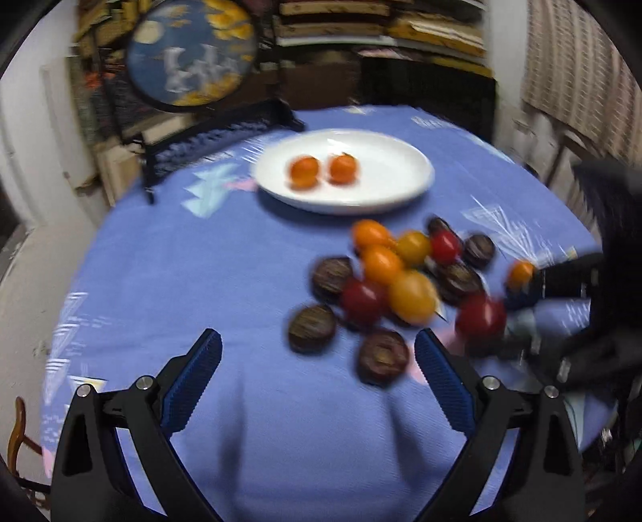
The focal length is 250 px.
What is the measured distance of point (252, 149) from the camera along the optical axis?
474 mm

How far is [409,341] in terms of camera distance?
6.99 inches

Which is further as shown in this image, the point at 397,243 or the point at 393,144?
the point at 393,144

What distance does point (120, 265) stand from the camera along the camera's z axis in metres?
0.26

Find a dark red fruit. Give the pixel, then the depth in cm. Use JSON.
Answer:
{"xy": [480, 317], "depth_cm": 12.8}

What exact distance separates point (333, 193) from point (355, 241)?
109 mm

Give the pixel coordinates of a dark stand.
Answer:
(193, 52)

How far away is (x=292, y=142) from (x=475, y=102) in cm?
140.8

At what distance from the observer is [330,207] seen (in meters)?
0.25

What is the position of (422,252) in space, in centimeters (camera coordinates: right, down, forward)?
(9.5, -1.0, 20.9)

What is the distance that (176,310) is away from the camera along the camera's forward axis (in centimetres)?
21.2

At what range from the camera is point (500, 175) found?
1.144 ft

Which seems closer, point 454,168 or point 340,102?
point 454,168

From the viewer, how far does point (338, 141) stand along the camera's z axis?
413 millimetres

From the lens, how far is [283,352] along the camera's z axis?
0.594 ft

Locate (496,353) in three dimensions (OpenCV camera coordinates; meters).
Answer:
(0.112, 0.056, 0.117)

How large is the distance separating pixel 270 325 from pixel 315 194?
185 millimetres

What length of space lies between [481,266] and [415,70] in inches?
56.24

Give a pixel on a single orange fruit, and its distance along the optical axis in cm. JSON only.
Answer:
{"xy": [521, 274], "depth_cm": 17.7}

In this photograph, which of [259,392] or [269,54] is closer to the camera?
[259,392]

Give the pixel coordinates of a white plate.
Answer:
[393, 189]
